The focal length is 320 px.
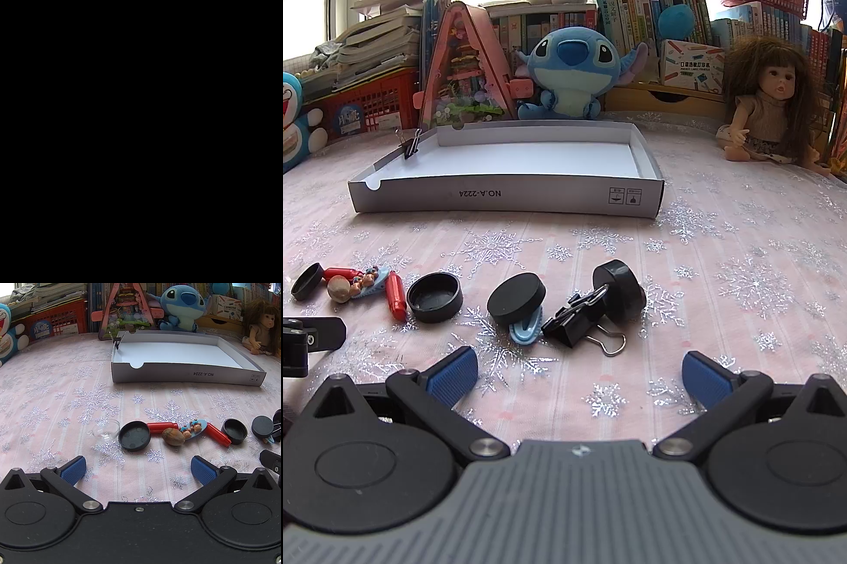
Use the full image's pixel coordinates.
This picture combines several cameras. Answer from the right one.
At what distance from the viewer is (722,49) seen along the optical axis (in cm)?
43.9

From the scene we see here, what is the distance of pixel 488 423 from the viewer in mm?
130

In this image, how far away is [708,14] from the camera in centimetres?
43.7

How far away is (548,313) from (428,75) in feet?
1.587

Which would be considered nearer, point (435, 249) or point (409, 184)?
point (435, 249)

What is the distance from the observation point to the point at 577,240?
24.1cm

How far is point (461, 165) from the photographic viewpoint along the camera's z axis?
1.208 feet

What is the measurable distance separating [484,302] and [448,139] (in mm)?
369

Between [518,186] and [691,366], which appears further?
[518,186]

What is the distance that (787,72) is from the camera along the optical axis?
346 mm

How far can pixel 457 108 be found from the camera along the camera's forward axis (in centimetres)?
47.4

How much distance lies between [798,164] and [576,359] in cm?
53.7

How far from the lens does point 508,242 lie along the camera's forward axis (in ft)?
0.779

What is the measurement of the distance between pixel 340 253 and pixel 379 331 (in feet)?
0.397

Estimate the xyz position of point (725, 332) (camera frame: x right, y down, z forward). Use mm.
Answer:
(92, 29, 169)

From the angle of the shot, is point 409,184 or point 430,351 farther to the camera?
point 409,184

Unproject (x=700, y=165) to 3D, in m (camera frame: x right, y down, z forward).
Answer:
(0.179, -0.157, 0.385)
